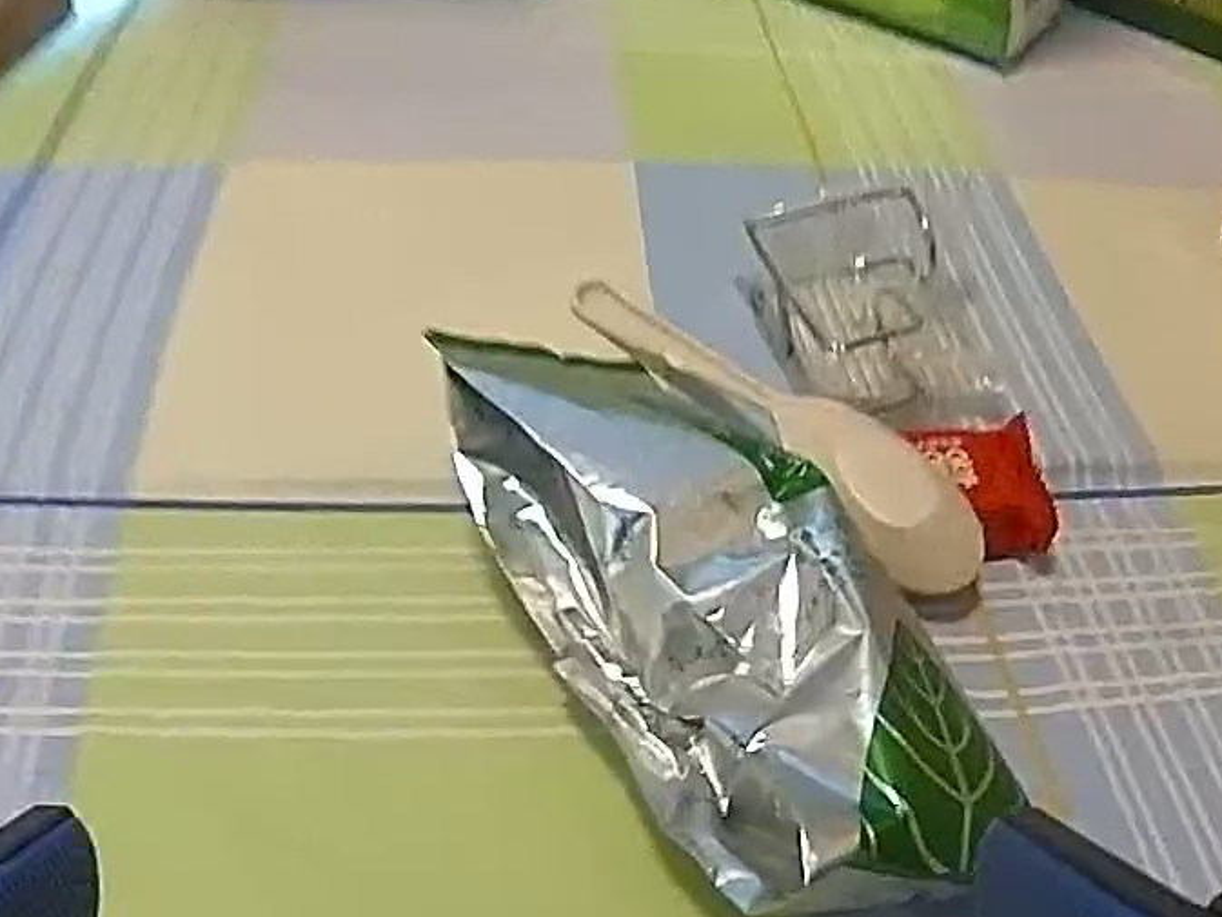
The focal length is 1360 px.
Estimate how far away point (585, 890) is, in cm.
26.4
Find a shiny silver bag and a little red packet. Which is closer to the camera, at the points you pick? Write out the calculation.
Shiny silver bag: pixel (714, 645), depth ≈ 27.3 cm
Little red packet: pixel (986, 482), depth ≈ 33.8 cm
Comparison: 27.3 < 33.8
Closer: shiny silver bag
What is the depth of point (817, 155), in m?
0.493
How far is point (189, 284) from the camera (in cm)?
41.2
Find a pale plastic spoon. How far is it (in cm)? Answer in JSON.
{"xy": [823, 445], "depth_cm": 33.4}
